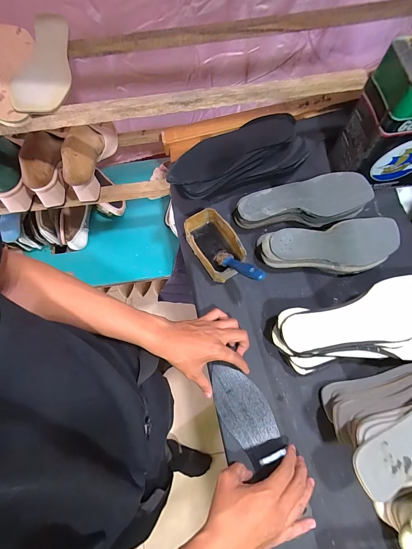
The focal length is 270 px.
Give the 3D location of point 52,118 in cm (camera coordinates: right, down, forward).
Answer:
(-25.6, -26.0, 44.0)

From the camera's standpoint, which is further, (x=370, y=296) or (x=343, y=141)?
(x=343, y=141)

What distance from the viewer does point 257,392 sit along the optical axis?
474 mm

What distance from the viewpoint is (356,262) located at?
1.693 feet

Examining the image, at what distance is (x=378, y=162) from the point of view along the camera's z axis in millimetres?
491

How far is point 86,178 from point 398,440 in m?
0.675

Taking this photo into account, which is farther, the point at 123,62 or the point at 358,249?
the point at 123,62

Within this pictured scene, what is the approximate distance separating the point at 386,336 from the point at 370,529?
0.275m

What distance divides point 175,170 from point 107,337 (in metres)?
0.312

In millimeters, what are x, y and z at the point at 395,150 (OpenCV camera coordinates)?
(320, -211, 467)

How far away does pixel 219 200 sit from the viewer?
1.924 ft

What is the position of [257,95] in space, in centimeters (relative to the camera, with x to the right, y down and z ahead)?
(8.4, -29.6, 44.6)

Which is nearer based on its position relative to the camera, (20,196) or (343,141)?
(343,141)

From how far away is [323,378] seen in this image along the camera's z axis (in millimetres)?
476

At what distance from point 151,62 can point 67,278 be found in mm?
747

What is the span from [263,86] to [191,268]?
333 mm

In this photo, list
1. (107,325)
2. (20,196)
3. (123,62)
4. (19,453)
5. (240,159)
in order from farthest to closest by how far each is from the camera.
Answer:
1. (123,62)
2. (20,196)
3. (240,159)
4. (107,325)
5. (19,453)

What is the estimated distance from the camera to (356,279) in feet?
1.804

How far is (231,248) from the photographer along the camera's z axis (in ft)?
1.730

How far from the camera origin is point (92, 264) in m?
0.830

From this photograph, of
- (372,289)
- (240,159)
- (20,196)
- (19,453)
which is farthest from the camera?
(20,196)

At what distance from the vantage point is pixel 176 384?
1237 mm

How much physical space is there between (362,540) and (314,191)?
1.807 ft
